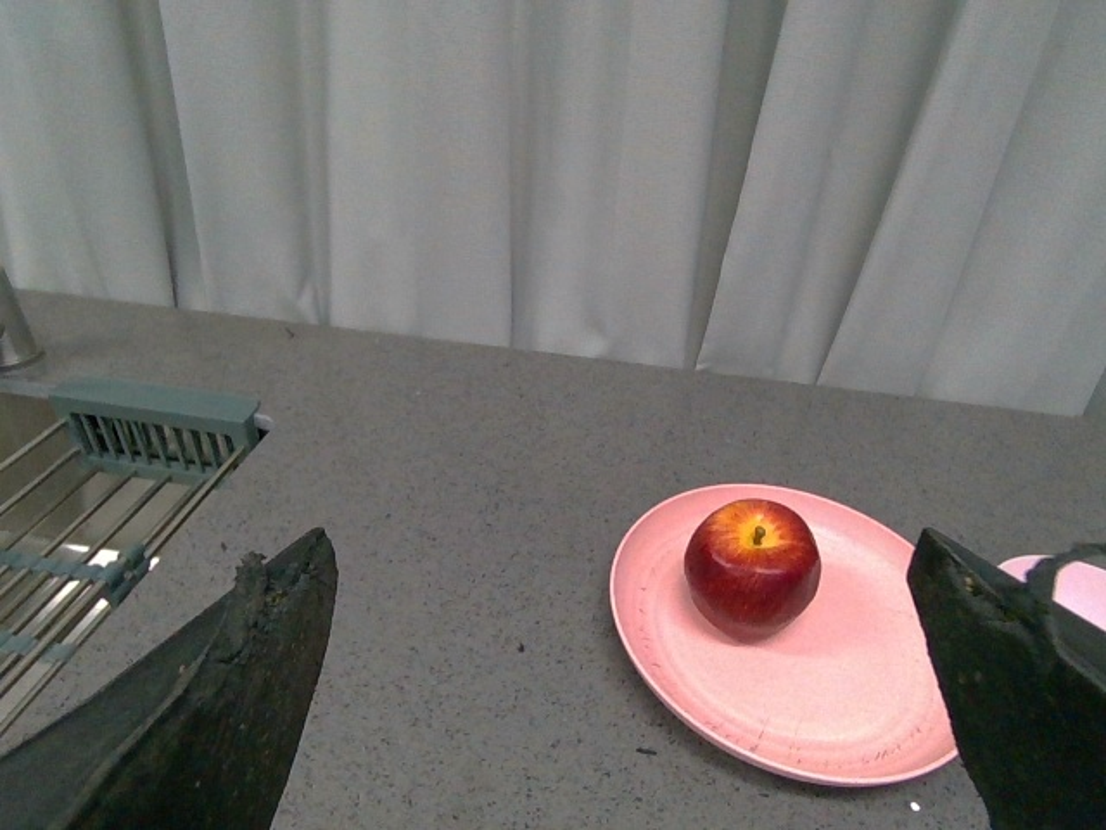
Input: What is the position of the apple expressed in the camera frame? Axes: x right, y down, z forward. Answer in centimeters.
Output: (11.6, 7.7, 40.1)
